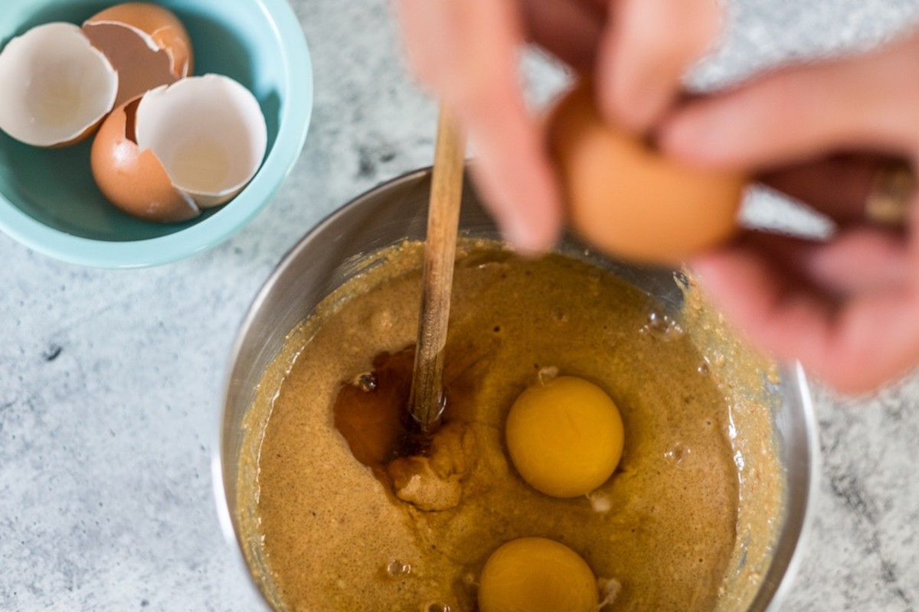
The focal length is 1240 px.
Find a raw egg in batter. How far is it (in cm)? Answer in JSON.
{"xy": [564, 436], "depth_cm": 40.8}
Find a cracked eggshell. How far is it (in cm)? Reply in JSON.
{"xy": [179, 148], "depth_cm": 44.3}
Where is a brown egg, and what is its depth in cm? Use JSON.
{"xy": [637, 188], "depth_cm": 28.5}
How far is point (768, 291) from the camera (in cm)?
30.8
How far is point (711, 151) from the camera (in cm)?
27.8
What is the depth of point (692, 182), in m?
0.284
